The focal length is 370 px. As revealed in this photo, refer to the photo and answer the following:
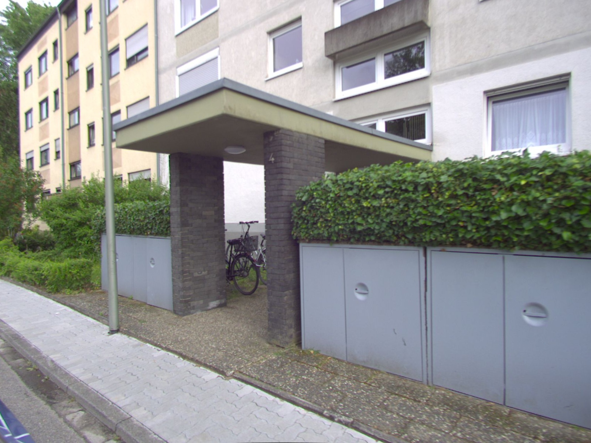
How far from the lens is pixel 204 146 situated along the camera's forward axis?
4594 millimetres

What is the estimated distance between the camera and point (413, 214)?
298 centimetres

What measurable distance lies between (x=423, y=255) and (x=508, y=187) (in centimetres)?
77

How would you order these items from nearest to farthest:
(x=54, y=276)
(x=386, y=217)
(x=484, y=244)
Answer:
(x=484, y=244) < (x=386, y=217) < (x=54, y=276)

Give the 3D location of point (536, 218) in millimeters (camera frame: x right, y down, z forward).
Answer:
(1588, -19, 2482)

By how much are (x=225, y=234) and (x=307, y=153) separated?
2119 mm

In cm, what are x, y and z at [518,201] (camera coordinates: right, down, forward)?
(148, -13, 250)

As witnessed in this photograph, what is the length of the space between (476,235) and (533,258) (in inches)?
14.5

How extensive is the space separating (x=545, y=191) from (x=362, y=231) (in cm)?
135

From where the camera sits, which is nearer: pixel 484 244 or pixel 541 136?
pixel 484 244

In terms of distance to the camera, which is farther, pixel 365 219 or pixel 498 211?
pixel 365 219

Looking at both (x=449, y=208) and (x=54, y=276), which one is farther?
(x=54, y=276)

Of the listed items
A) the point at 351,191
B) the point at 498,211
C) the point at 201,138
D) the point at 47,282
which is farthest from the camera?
the point at 47,282

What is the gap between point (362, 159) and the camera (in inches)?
245

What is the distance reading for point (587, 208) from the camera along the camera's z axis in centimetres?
231

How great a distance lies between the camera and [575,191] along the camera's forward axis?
2.28 m

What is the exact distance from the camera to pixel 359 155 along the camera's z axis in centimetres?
572

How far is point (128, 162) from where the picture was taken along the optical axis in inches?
592

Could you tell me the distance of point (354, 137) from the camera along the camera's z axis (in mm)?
4812

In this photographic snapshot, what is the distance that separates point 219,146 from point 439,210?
9.16 ft

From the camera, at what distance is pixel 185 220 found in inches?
199

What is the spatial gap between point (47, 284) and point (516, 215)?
8.34 meters

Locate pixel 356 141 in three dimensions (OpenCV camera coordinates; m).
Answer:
(0.80, -1.02, 4.90)
